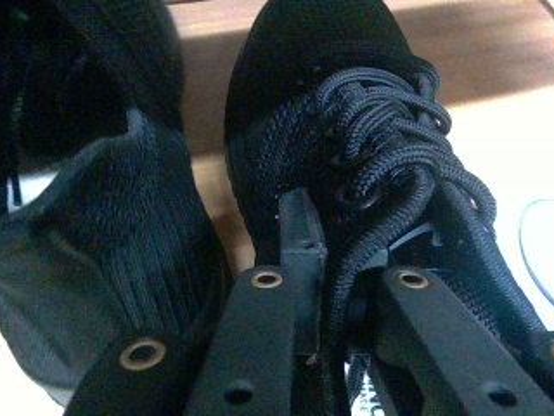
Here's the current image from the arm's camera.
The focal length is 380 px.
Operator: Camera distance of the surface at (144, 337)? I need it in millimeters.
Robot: 61 mm
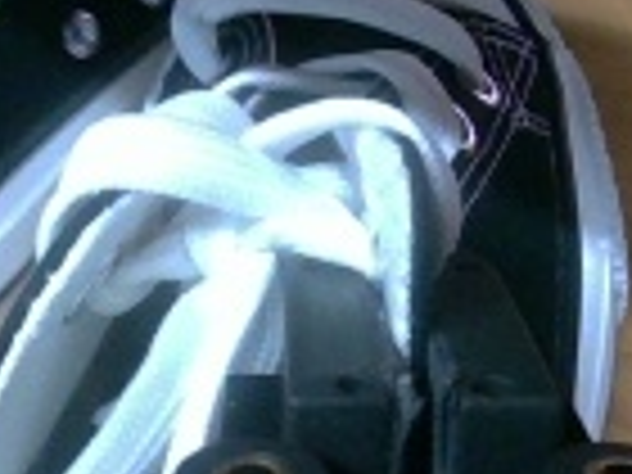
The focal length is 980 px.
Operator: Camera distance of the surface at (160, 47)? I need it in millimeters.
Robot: 204 mm
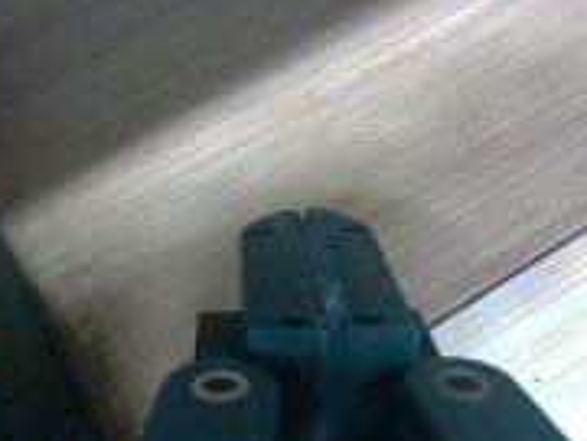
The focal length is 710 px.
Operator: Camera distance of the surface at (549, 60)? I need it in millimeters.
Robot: 134 mm
